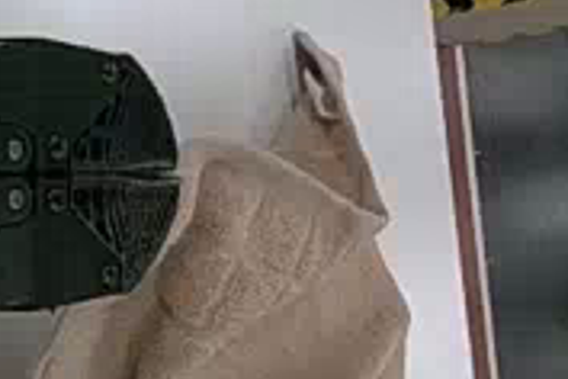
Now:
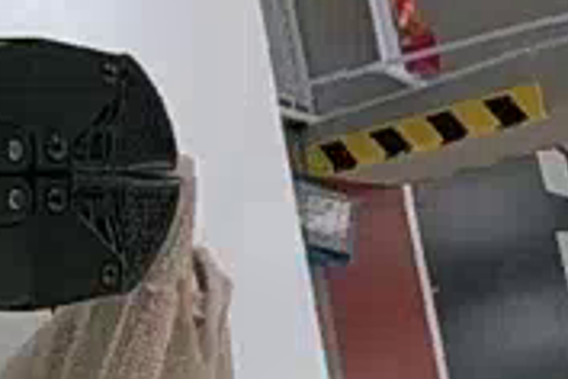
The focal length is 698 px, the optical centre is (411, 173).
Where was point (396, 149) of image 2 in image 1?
[457, 5]
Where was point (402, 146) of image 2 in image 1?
[464, 2]
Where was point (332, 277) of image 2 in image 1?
hidden
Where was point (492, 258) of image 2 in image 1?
[532, 131]
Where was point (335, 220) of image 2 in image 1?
hidden
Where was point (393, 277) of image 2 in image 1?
hidden
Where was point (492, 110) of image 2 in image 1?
out of view
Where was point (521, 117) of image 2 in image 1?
out of view
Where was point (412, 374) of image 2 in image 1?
hidden
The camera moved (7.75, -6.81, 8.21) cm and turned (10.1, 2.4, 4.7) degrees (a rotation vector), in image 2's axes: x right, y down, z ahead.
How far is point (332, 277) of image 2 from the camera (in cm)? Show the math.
Same point in image 1: hidden, so can't triangulate
Estimated depth ≈ 236.3 cm
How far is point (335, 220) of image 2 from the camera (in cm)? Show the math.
Same point in image 1: hidden, so can't triangulate
Estimated depth ≈ 212.0 cm
